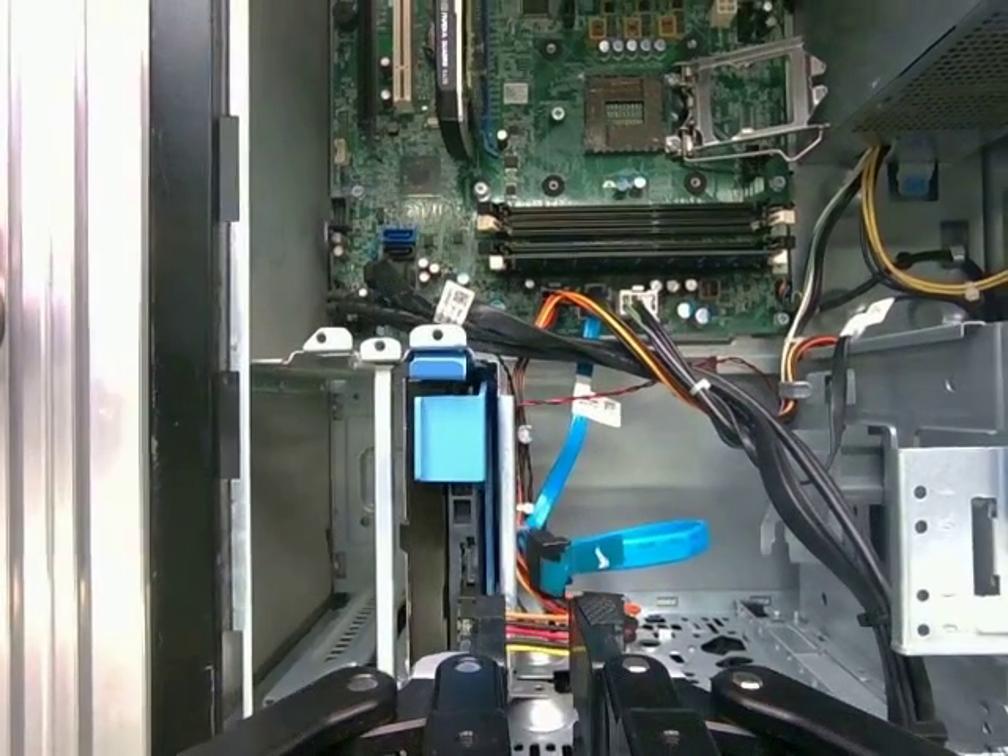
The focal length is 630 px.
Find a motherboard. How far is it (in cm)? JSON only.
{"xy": [515, 164], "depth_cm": 33.2}
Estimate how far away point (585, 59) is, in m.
0.334
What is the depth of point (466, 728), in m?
0.090
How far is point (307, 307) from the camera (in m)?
0.298
